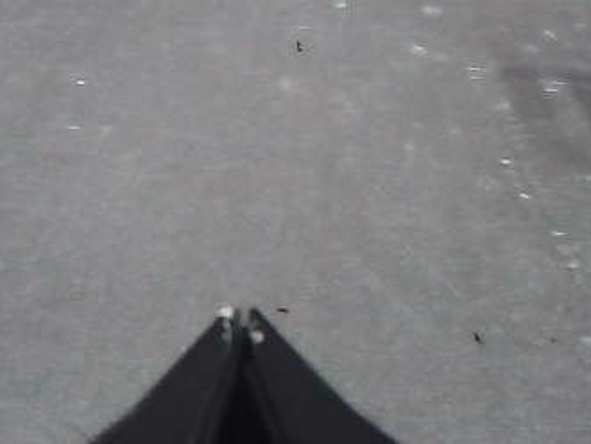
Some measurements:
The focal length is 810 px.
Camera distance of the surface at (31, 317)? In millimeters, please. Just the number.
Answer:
294
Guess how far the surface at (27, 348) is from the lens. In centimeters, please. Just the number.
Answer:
28.3
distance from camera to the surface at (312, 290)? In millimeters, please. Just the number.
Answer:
322
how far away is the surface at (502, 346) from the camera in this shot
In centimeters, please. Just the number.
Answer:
30.9
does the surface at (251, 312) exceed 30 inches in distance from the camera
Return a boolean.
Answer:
False
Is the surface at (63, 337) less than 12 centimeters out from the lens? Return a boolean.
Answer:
False
